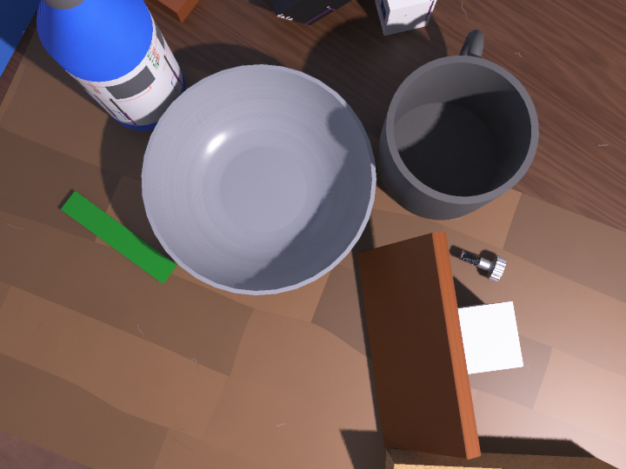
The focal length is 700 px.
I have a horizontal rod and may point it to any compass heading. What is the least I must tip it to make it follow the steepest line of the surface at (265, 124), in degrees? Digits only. 33
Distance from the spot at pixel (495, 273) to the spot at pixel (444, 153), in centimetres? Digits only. 10.0
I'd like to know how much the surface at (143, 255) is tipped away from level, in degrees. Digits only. 0
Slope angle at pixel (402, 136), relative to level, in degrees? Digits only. 0
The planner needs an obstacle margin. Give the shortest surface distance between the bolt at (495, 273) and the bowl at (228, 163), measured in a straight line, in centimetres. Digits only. 8.2
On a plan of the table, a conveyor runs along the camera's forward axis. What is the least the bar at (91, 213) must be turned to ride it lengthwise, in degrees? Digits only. 52
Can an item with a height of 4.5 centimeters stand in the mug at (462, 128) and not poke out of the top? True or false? true
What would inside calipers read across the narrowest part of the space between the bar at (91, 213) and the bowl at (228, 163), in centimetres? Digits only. 2.6
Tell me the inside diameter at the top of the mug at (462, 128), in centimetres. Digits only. 9.0
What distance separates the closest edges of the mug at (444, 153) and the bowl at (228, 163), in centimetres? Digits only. 0.6
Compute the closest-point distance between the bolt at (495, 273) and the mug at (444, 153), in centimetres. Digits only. 2.5
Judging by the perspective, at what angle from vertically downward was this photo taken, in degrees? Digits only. 7
